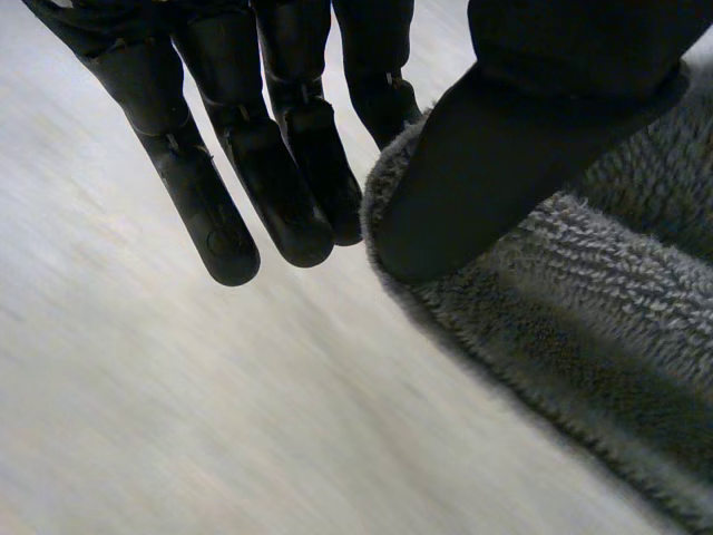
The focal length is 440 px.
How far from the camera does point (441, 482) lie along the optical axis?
448 millimetres

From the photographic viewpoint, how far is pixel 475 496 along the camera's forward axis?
444 mm

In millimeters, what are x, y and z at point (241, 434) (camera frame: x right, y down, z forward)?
(-119, 167, 446)

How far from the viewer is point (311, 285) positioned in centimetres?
54.4

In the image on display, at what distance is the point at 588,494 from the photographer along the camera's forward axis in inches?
18.09

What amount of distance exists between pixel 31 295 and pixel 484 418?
0.527 meters

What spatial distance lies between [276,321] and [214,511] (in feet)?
0.660

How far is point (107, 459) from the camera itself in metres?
0.418

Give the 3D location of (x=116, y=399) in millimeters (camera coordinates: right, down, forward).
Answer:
(-248, 132, 447)

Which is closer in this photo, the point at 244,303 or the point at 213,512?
the point at 213,512

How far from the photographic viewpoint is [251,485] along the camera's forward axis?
16.65 inches

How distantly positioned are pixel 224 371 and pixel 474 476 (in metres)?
0.288

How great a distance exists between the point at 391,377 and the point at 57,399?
0.348 metres

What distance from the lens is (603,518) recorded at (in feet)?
1.472

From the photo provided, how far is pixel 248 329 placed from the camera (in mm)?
504

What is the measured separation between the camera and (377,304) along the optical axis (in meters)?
0.542

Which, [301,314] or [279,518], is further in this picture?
[301,314]

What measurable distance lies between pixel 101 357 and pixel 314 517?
27.9cm

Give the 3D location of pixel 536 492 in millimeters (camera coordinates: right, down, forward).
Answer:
(187, 231, 454)

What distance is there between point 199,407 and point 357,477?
0.177m
